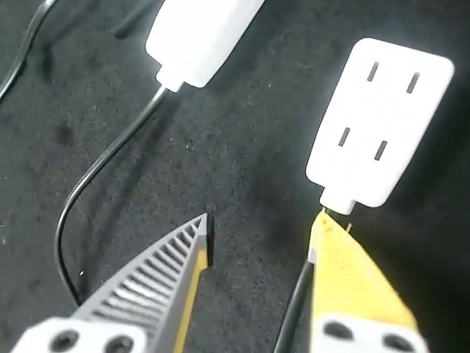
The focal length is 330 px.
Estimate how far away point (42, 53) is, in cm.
18.3
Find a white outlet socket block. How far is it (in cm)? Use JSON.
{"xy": [381, 121], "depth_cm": 10.5}
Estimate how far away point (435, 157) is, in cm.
11.8
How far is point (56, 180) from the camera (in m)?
0.183
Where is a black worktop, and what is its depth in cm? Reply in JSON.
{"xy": [242, 147], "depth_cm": 14.4}
